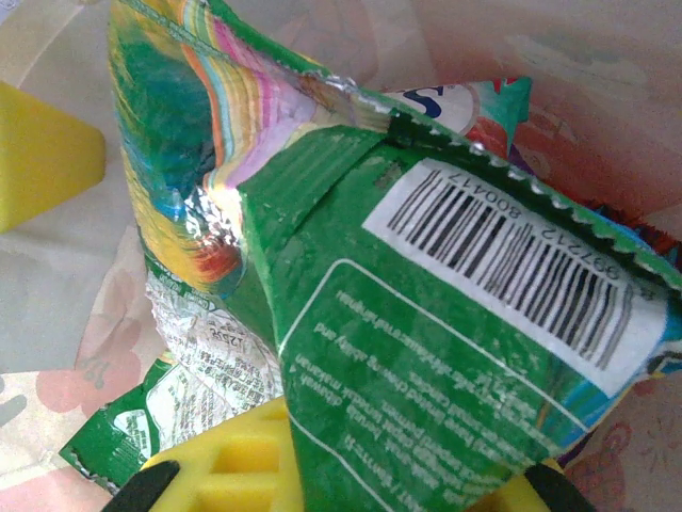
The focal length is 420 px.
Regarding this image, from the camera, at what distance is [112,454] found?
127mm

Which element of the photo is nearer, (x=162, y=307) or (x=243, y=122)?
(x=243, y=122)

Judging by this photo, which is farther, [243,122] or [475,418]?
[243,122]

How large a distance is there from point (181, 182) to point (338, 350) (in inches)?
1.78

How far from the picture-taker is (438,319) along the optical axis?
0.182 ft

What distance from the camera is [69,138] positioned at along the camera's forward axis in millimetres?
107

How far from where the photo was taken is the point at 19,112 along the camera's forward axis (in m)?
0.09

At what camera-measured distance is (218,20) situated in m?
0.07

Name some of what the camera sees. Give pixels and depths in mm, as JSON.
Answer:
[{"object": "green packet", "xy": [426, 352], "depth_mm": 55}]

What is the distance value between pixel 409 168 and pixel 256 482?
51 mm

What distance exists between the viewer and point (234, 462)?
0.07 m

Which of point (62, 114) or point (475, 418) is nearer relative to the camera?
point (475, 418)

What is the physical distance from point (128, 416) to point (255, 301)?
7.8 centimetres

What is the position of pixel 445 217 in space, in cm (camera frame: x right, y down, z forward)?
(1.5, -0.6, 6.0)

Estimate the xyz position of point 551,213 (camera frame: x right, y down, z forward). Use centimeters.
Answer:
(3.0, -0.6, 6.0)

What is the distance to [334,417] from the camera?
0.06 meters

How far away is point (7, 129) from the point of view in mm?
89
